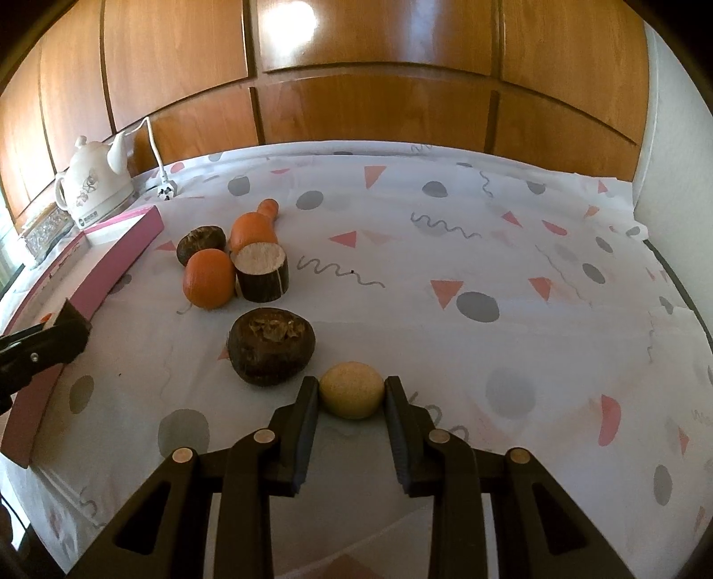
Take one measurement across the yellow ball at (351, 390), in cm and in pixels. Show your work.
True size ≈ 2.5 cm
Opposite edges: (351, 361), (351, 418)
Apparent size = 418 - 361 = 57 px
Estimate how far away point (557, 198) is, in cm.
25.3
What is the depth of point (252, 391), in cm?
12.7
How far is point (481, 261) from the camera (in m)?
0.198
